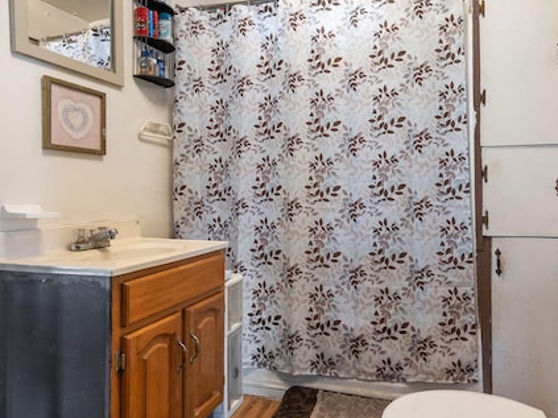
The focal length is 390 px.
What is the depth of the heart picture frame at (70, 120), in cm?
154.0
